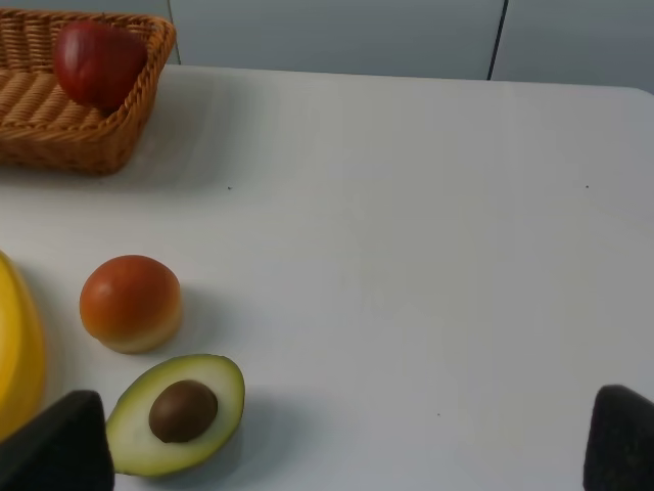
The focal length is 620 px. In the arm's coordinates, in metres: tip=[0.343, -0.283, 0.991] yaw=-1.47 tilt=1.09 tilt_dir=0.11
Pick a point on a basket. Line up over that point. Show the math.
Basket: at (61, 143)
Going straight down, the gripper lands: below the image
Gap right in the image: about -0.200 m
Gap up in the image: about 0.318 m
Image right, in the arm's axes = (cos(yaw), sin(yaw)) = (cos(-1.47), sin(-1.47)) = (0.101, -0.995)
Image up, in the arm's axes = (-sin(yaw), cos(yaw)) = (0.995, 0.101)
Move = gap right * image right + gap up * image up = -0.200 * (0.101, -0.995) + 0.318 * (0.995, 0.101) = (0.296, 0.231) m
Goal = tip + move = (0.343, -0.283) + (0.296, 0.231) = (0.639, -0.052) m
Distance to move = sqrt(0.296^2 + 0.231^2) = 0.375 m
Lined up already (within 0.02 m)? 0.375 >= 0.02, so no
